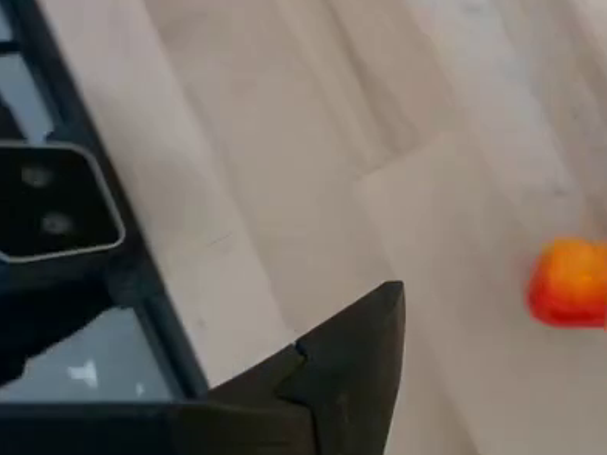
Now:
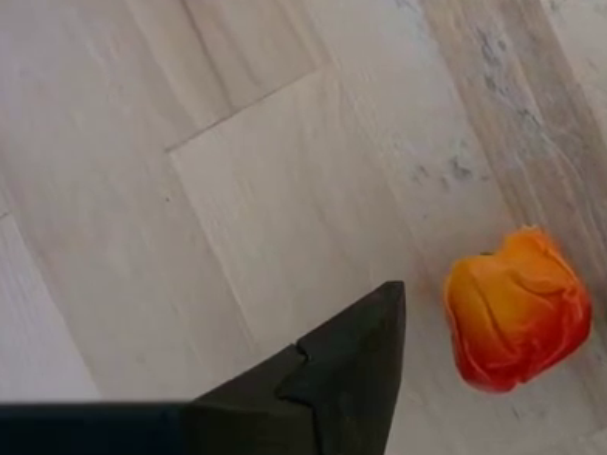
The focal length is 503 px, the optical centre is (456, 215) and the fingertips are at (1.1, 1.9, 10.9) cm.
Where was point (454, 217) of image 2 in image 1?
[552, 219]
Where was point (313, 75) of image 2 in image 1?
[455, 128]
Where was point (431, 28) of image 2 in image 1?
[536, 94]
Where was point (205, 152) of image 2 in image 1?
[377, 182]
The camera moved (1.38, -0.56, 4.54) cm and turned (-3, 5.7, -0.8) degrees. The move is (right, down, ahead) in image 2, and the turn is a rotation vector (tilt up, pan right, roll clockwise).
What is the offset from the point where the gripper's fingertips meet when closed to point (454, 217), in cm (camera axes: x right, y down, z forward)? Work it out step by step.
Same point in image 1: (552, 219)
Lens distortion: small
With the camera's turn undone = (552, 219) rotated by (3, -5.7, 0.8) degrees = (501, 194)
Parallax in x = 501 - 454 = 47 px
Pixels from centre = 501 - 456 = 45 px
Depth = (focal length * move right - pixels from centre * move ahead) / parallax = (503 * 1.38 - 45 * 4.54) / 47 = (694.14 - 204.3) / 47 = 489.84 / 47 = 10.4 cm
Right of the camera = (x - centre x) * depth / focal length = (454 - 456) * 10.4 / 503 = 0.0 cm
Down from the camera = (y - centre y) * depth / focal length = (217 - 215) * 10.4 / 503 = 0.0 cm
Offset = (right, down, depth) - fingertips = (0.0, 0.0, 10.4) - (1.1, 1.9, 10.9) = (-1.1, -1.9, -0.5) cm
Between the fingers? no
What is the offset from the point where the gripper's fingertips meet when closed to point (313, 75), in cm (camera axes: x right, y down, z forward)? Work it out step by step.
Same point in image 1: (455, 128)
Lens distortion: small
With the camera's turn undone = (455, 128) rotated by (3, -5.7, 0.8) degrees = (406, 100)
Parallax in x = 406 - 313 = 93 px
Pixels from centre = 406 - 456 = -50 px
Depth = (focal length * move right - pixels from centre * move ahead) / parallax = (503 * 1.38 - (-50) * 4.54) / 93 = (694.14 - (-227)) / 93 = 921.14 / 93 = 9.9 cm
Right of the camera = (x - centre x) * depth / focal length = (313 - 456) * 9.9 / 503 = -2.8 cm
Down from the camera = (y - centre y) * depth / focal length = (75 - 215) * 9.9 / 503 = -2.8 cm
Offset = (right, down, depth) - fingertips = (-2.8, -2.8, 9.9) - (1.1, 1.9, 10.9) = (-3.9, -4.7, -1.0) cm
Between the fingers? no
